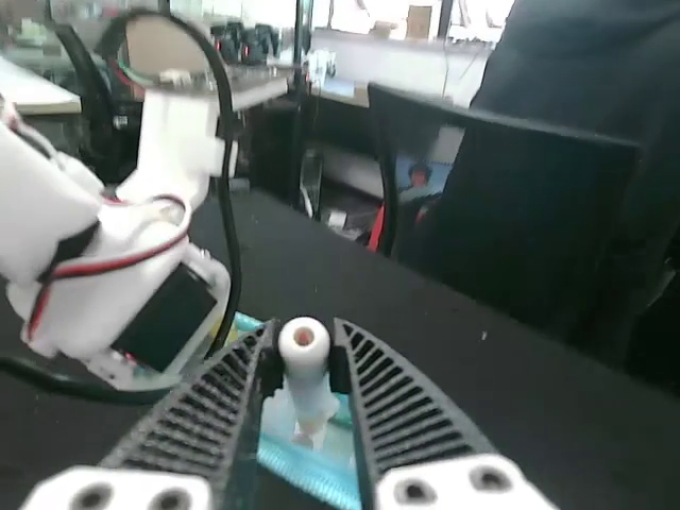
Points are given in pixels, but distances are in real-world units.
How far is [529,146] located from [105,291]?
622 mm

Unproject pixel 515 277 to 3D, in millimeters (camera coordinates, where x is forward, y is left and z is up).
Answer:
(724, -273, -42)

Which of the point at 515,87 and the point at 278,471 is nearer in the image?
the point at 278,471

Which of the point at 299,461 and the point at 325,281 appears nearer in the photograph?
the point at 299,461

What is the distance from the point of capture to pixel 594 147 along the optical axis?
0.589 meters

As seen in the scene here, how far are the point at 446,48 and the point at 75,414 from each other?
255.3 cm

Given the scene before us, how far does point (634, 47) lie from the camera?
65.7 centimetres

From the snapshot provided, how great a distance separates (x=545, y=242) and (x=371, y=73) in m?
2.310

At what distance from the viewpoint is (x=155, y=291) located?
0.424 ft

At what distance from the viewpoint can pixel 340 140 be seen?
2210 mm

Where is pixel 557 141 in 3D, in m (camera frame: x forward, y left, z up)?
(0.613, -0.283, 0.137)

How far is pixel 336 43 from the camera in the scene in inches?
111.84

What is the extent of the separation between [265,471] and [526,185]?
0.521 metres

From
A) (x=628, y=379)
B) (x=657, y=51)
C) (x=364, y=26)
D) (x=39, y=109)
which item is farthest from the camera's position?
(x=364, y=26)

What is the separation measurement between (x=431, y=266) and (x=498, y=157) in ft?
0.727

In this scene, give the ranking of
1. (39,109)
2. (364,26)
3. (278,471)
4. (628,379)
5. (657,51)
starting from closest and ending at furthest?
(278,471), (628,379), (657,51), (39,109), (364,26)

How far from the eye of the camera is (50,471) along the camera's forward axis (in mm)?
287

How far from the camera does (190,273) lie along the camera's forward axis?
0.137 m

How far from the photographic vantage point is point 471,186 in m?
0.716

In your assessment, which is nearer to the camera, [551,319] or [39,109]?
[551,319]

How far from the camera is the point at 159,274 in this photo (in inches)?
5.04

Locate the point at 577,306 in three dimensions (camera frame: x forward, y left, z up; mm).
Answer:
(697, -351, -82)

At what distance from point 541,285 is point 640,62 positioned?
0.330 meters
